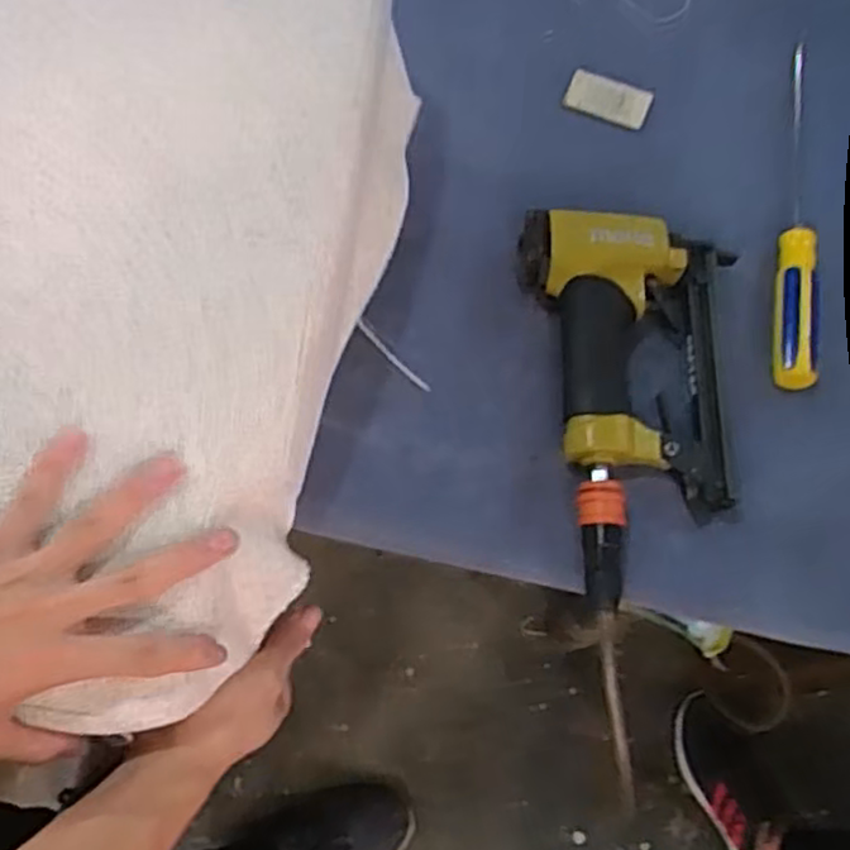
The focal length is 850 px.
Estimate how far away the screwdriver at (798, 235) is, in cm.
59.0
